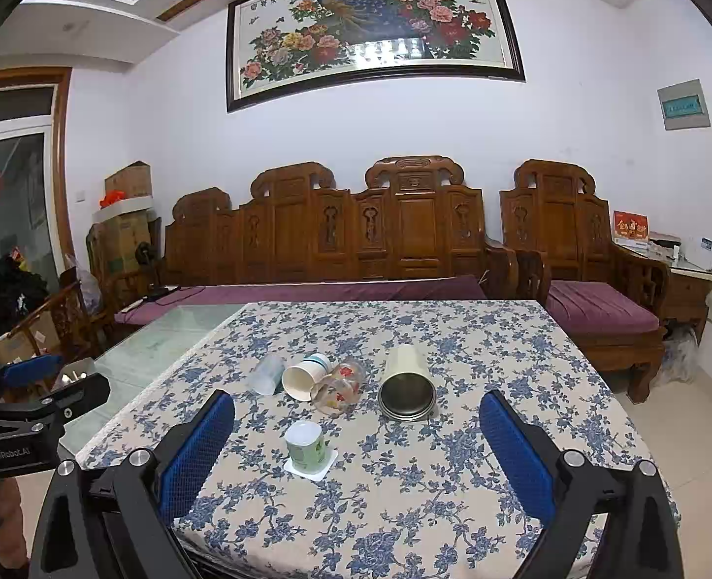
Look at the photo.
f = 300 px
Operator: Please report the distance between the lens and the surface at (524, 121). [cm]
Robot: 130 cm
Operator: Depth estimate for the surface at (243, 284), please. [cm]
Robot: 180 cm
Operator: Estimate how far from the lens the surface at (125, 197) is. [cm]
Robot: 169 cm
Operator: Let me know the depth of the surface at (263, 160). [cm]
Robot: 170 cm
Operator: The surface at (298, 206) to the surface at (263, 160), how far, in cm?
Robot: 40 cm
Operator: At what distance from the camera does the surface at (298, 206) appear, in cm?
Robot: 168 cm
